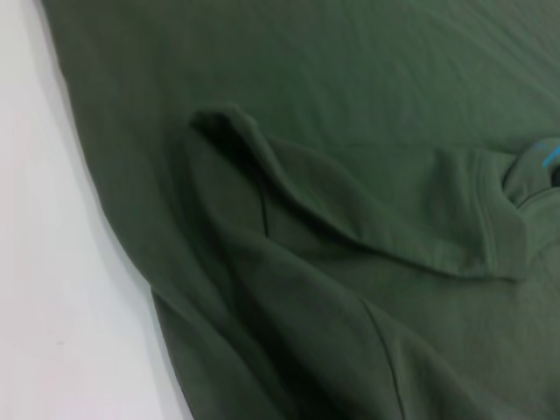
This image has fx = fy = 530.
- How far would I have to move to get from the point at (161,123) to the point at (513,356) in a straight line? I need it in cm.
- From the point at (161,123) to the point at (513,356) it is 21 cm.
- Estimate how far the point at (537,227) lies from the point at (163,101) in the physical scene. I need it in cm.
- The estimated distance from the point at (537,227) to the point at (163,101) is 23 cm.
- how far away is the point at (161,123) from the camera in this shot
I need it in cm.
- The camera is separated from the point at (161,123) by 25 cm.
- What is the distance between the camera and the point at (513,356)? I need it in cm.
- In this image, the depth of the point at (513,356) is roughly 27 cm.
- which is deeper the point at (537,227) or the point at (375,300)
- Of the point at (537,227) and the point at (375,300), the one farther from the camera is the point at (537,227).
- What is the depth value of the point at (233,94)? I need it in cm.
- From the viewpoint of this photo, the point at (233,94) is 28 cm away.
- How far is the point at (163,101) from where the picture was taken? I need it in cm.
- The distance from the camera to the point at (163,101) is 25 cm.
